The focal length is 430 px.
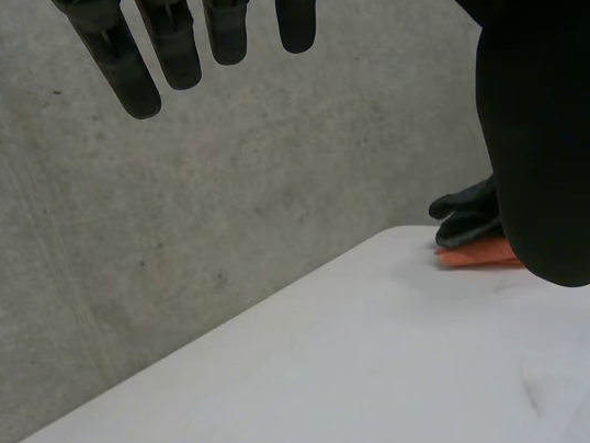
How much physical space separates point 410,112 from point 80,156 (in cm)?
75.7

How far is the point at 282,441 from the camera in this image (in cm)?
41.5

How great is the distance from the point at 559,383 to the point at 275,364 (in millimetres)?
322

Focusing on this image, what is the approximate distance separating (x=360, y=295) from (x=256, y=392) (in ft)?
0.787

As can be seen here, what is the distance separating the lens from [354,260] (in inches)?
33.55

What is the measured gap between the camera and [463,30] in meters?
1.190

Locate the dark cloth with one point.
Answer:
[468, 214]

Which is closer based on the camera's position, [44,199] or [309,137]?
[44,199]

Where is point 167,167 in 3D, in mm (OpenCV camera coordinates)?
(-205, -88, 699)

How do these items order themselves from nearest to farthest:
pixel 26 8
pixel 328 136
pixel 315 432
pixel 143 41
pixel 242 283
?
pixel 315 432 < pixel 26 8 < pixel 143 41 < pixel 242 283 < pixel 328 136

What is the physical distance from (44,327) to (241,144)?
41.8 centimetres

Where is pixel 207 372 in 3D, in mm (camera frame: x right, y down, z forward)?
(-119, 207, 597)

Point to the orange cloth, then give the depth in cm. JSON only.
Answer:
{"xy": [484, 256], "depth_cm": 63.4}

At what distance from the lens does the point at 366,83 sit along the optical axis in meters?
0.965

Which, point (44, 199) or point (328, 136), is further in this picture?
point (328, 136)

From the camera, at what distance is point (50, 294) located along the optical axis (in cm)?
60.5

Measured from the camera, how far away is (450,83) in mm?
1152

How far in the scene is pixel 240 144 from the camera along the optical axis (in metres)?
0.778

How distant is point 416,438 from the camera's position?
1.205 feet
